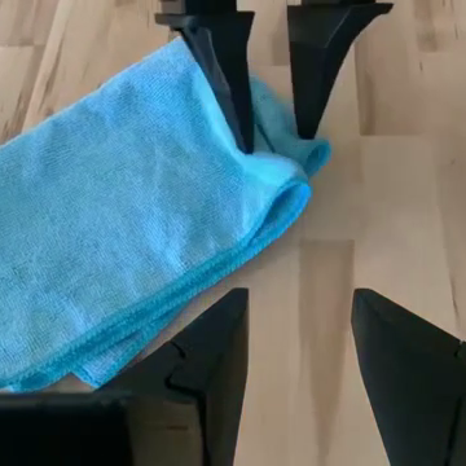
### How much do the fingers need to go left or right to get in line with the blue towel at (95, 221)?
left 4.4in

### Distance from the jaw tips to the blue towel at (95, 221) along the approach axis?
around 5.2in

